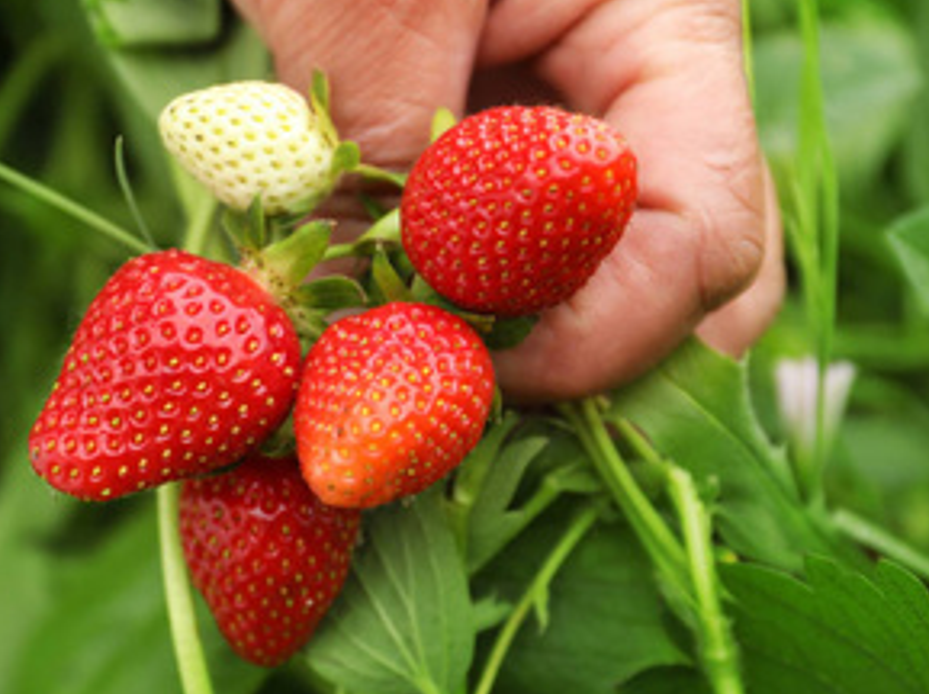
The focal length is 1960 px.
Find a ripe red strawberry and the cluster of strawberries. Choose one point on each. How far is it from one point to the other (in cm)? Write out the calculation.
Ripe red strawberry: at (165, 380), depth: about 25.1 cm
Cluster of strawberries: at (306, 361), depth: about 26.1 cm
Gap across the image: about 1.8 cm
Depth gap = 26.1 - 25.1 = 1.0 cm
Straight-line distance = sqrt(gap across the image^2 + depth gap^2) = sqrt(1.8^2 + 1.0^2) = 2.1 cm
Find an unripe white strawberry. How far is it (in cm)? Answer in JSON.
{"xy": [252, 146], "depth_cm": 26.5}
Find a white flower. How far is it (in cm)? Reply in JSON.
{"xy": [805, 396], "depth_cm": 32.8}
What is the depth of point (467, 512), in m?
0.277
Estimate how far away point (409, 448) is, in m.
0.249
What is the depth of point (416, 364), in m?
0.251
